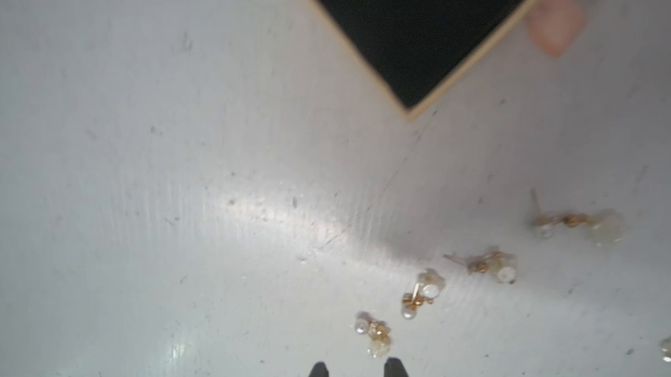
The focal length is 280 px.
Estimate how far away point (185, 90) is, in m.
0.111
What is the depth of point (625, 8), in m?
0.085
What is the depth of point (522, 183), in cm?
10.7
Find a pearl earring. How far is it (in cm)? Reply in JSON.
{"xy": [427, 288], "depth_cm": 12.8}
